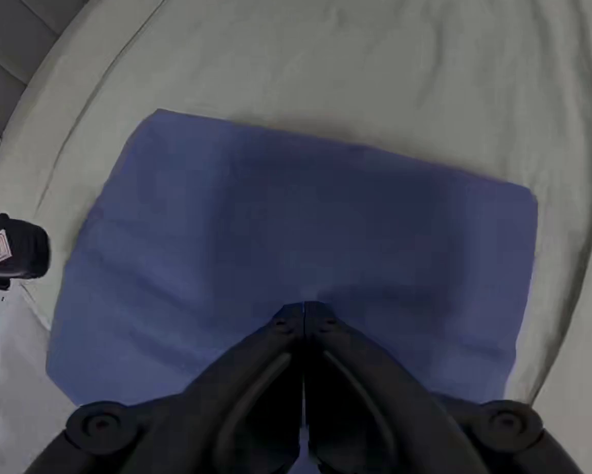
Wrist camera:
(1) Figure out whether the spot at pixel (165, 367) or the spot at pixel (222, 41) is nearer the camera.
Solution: the spot at pixel (165, 367)
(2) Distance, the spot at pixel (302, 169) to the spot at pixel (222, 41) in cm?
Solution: about 15 cm
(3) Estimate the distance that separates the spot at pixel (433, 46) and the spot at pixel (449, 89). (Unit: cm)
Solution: about 4 cm
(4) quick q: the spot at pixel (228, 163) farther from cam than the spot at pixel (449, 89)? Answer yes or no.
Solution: yes
